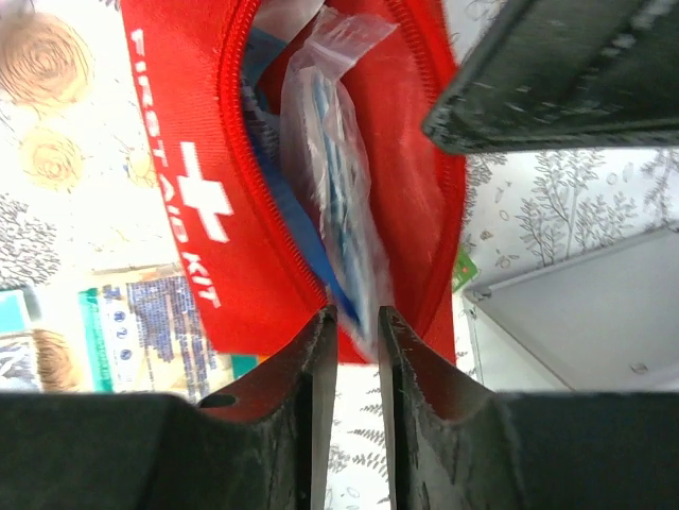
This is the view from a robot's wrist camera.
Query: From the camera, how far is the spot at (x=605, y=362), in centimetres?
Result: about 18.8cm
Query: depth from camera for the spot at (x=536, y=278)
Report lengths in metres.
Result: about 0.270m
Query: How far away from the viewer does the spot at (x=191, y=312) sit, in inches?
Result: about 9.8in
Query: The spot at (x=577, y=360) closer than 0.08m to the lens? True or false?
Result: false
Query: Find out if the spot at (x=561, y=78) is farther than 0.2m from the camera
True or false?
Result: false
